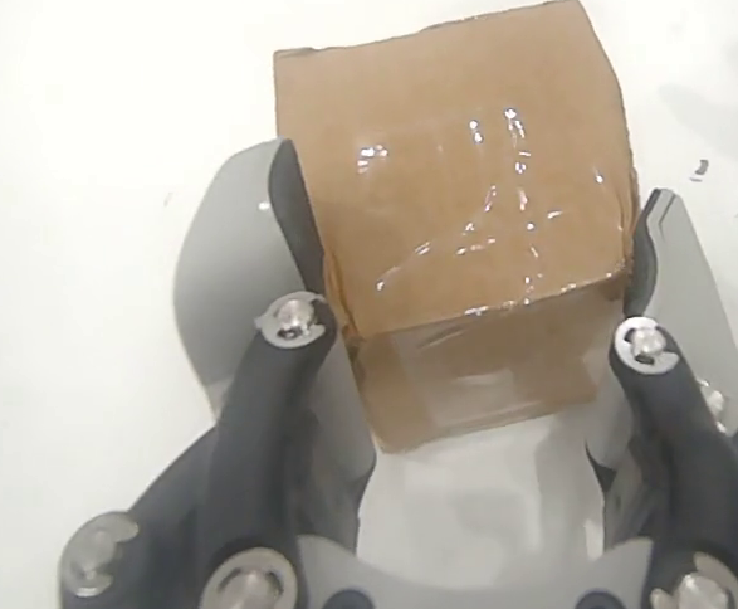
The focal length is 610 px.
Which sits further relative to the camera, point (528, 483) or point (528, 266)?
point (528, 483)

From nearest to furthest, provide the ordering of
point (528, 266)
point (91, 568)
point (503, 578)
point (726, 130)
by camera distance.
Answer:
point (91, 568) < point (528, 266) < point (503, 578) < point (726, 130)

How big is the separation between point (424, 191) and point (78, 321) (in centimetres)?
16.3

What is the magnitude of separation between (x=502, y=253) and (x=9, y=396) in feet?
0.618

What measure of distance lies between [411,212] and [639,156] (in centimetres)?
13.7

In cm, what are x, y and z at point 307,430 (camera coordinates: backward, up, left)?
(-9.1, -1.7, 0.8)

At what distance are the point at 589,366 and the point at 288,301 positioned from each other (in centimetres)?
8.0

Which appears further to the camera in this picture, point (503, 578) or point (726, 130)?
point (726, 130)

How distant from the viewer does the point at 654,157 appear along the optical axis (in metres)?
0.216

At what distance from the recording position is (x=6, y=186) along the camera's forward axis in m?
0.280

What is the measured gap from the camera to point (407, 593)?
6.7cm

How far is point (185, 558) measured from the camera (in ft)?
0.269

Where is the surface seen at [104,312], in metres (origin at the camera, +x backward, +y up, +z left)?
(-0.239, -0.002, 0.094)

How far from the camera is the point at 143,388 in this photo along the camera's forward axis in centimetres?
22.1

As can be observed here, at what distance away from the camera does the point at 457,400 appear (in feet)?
0.502

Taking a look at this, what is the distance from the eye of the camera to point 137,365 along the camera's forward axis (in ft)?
0.740

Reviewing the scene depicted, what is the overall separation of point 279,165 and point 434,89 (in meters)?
0.041

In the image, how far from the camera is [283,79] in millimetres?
143

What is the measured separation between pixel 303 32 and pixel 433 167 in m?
0.198

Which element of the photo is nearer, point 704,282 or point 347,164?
point 704,282

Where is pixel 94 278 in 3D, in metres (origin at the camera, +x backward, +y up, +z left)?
(-0.246, 0.011, 0.102)

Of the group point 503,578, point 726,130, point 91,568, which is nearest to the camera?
point 91,568

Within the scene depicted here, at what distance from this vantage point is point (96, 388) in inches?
8.85
